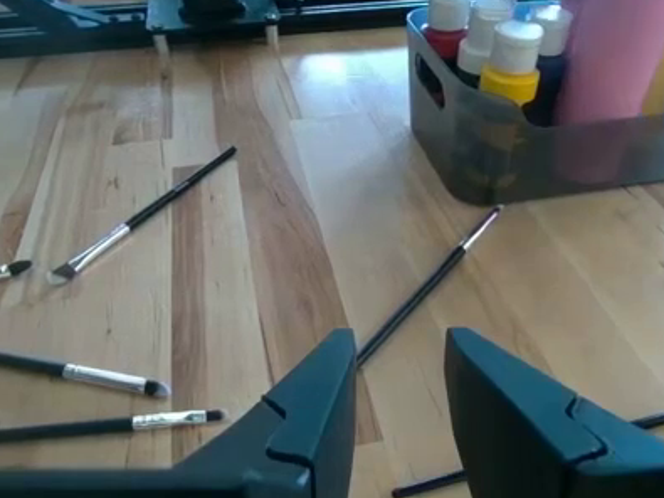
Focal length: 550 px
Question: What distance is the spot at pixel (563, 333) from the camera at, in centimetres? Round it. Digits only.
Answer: 27

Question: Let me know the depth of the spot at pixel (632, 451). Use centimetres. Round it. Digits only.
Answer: 6

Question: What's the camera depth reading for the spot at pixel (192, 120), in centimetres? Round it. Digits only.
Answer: 43

